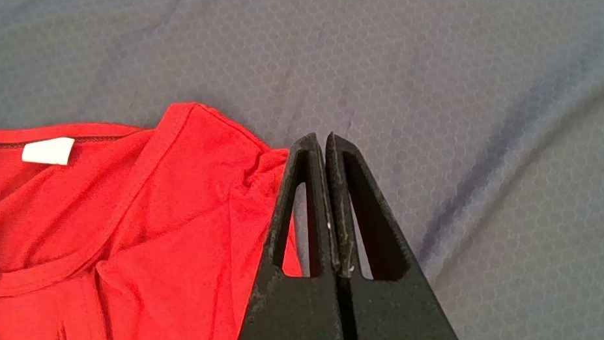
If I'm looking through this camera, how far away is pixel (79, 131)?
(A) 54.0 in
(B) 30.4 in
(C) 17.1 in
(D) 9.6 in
D
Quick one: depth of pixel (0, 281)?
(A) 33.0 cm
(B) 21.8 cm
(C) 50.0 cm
B
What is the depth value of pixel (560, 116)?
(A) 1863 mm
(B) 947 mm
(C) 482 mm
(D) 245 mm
D
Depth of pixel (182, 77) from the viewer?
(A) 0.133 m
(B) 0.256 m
B
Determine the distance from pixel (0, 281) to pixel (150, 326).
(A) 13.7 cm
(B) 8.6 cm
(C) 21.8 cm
B
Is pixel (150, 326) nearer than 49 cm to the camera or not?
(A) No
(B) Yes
B
